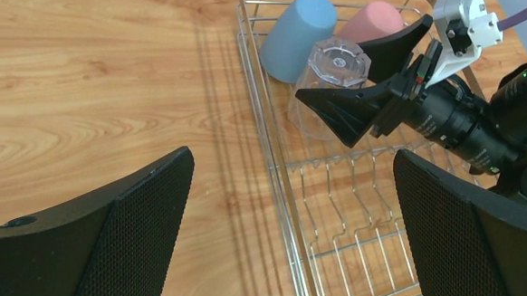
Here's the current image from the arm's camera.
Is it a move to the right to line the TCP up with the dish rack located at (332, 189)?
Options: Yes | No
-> Yes
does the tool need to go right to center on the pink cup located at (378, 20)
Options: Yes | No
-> Yes
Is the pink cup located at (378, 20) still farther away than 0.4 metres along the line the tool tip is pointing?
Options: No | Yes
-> No
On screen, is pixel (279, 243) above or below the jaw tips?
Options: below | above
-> below
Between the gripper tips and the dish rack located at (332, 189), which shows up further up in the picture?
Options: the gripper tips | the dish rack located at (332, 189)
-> the gripper tips
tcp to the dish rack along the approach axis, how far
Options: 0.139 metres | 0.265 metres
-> 0.139 metres
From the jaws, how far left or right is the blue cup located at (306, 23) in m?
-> right by 0.012 metres
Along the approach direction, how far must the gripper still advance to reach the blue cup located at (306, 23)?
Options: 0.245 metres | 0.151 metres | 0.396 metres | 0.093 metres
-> 0.245 metres
